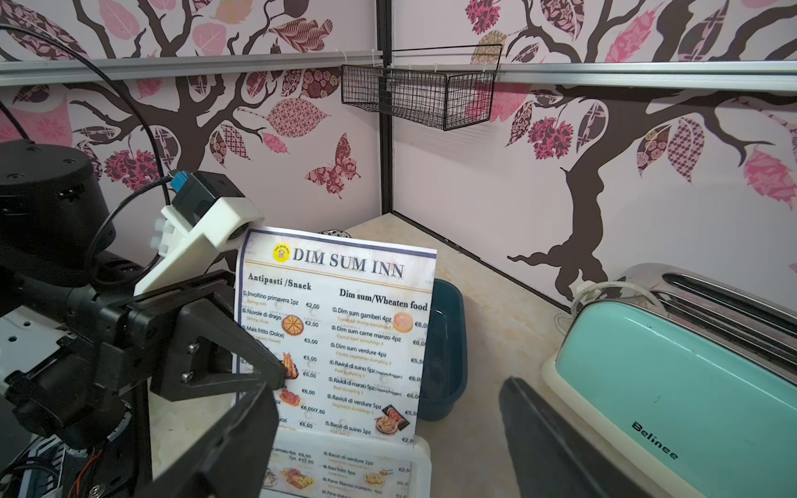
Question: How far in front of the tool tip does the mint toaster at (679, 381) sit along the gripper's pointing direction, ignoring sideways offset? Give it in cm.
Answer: 15.0

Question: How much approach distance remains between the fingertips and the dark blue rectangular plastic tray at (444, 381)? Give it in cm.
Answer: 25.3

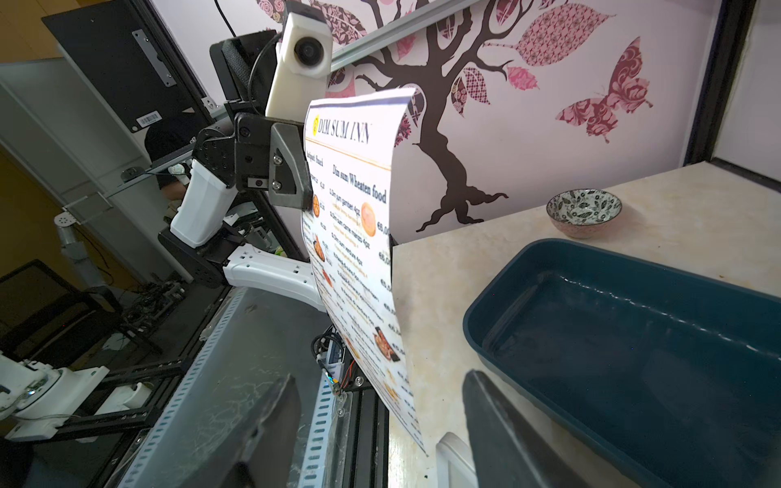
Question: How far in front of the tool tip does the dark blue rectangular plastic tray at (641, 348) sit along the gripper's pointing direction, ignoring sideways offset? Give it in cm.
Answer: 20.1

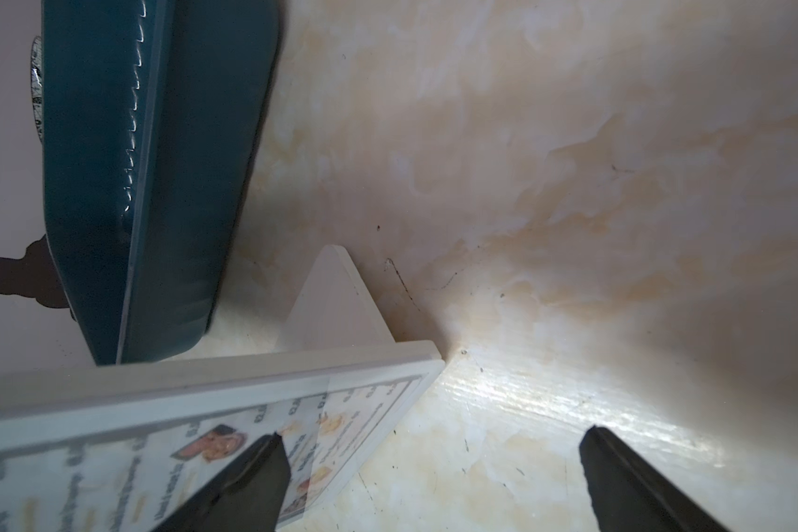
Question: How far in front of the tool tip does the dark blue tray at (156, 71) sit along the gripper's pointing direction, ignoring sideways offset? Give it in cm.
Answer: 12.8

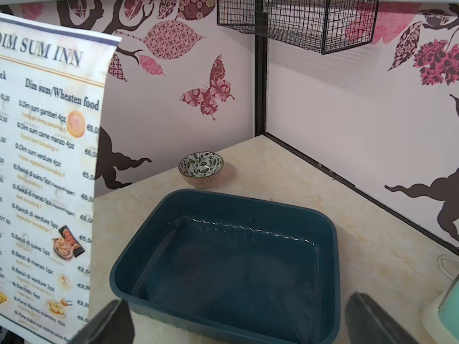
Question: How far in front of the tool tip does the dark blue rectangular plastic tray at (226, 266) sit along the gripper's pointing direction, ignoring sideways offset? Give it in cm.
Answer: 30.7

